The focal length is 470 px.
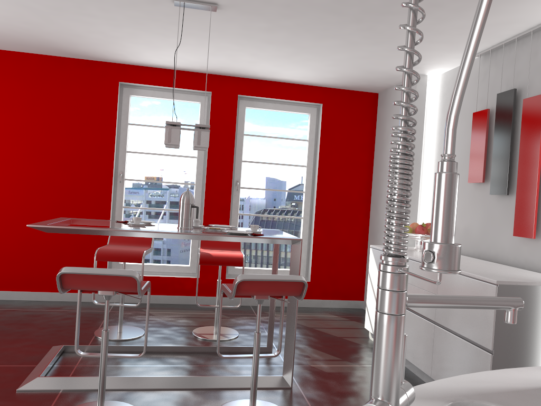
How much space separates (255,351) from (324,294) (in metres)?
3.01

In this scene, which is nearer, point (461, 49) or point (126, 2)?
point (126, 2)

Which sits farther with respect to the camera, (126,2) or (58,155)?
(58,155)

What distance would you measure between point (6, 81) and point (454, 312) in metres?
4.78

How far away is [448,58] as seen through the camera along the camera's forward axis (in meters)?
4.18

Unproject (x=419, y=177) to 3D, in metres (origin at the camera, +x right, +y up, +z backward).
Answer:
(1.50, 0.25, -4.74)

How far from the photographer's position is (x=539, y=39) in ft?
11.1

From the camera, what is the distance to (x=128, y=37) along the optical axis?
420 centimetres

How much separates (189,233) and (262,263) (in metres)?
2.67

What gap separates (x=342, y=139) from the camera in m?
5.57

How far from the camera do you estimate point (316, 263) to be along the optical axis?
18.2 feet

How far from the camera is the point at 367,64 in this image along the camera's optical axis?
4.52m

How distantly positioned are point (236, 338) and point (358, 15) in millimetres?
2811

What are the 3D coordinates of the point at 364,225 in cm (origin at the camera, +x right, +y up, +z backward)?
(113, -27, -565)

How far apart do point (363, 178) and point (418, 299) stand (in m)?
5.08

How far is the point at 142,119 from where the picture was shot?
526 cm

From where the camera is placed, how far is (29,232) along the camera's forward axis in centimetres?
496

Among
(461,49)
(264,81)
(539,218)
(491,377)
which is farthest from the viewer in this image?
(264,81)

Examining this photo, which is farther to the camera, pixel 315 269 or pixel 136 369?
pixel 315 269

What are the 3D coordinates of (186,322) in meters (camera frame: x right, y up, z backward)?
(-0.81, -1.16, -4.52)

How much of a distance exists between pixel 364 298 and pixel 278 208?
1509 millimetres

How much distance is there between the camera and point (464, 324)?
9.54 feet

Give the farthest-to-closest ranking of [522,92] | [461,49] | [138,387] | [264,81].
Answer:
1. [264,81]
2. [461,49]
3. [522,92]
4. [138,387]
